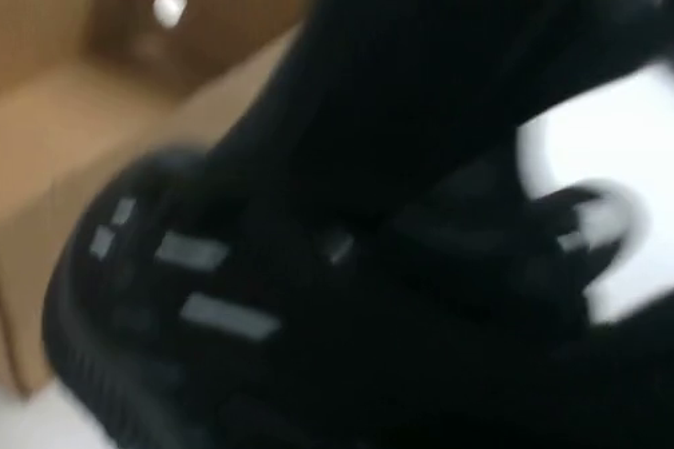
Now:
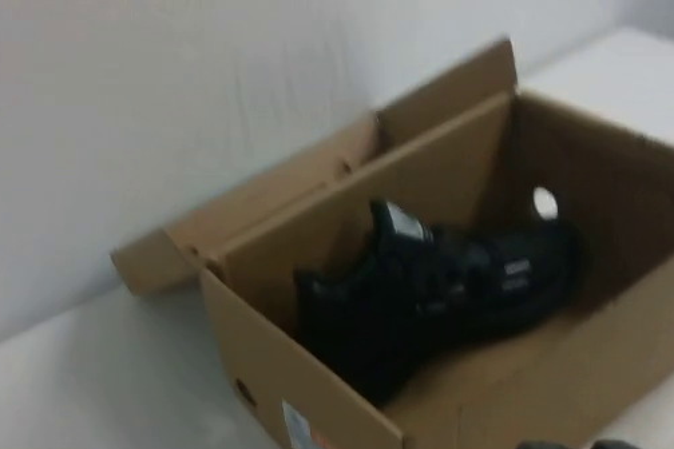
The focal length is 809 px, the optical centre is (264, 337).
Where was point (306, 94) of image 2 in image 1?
out of view
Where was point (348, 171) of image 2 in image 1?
out of view
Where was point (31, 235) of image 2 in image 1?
out of view
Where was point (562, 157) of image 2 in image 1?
out of view
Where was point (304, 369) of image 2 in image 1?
out of view
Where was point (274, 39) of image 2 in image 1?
out of view
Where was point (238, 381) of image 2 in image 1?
out of view
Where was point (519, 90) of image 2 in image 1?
out of view
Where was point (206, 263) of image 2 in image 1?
out of view
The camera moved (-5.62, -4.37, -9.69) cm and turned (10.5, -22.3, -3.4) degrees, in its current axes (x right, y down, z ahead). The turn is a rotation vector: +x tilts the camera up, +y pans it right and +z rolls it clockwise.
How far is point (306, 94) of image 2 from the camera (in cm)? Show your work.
In image 1: out of view, so can't triangulate
Depth ≈ 80.8 cm
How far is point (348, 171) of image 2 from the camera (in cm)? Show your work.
In image 1: out of view, so can't triangulate
Depth ≈ 85.5 cm
